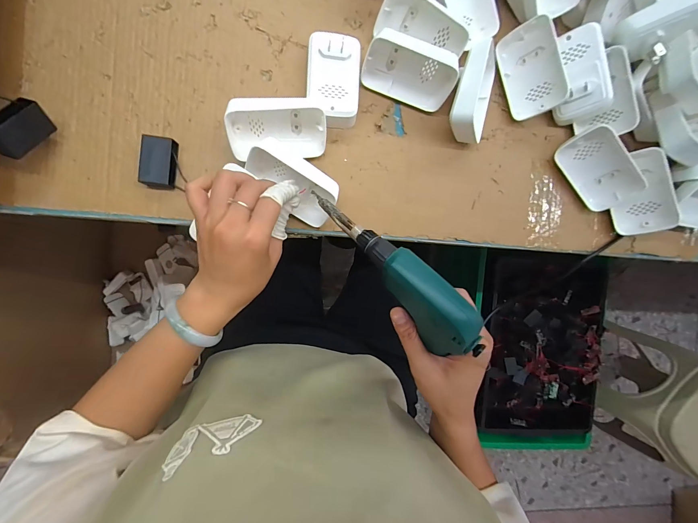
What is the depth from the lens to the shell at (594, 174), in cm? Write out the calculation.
Edge pixels: (577, 135), (620, 202)
Physical span across the line of sight ≈ 9.5 cm
Span in the image = sqrt((620 - 577)^2 + (202 - 135)^2) = 80 px
Focal length ≈ 300 px
Depth = focal length * physical span / span in the image = 300 * 9.5 / 80 = 35.6 cm
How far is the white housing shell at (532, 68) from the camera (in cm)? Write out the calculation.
Edge pixels: (522, 24), (544, 113)
Physical span across the line of sight ≈ 10.5 cm
Span in the image = sqrt((544 - 522)^2 + (113 - 24)^2) = 92 px
Depth = focal length * physical span / span in the image = 300 * 10.5 / 92 = 34.2 cm
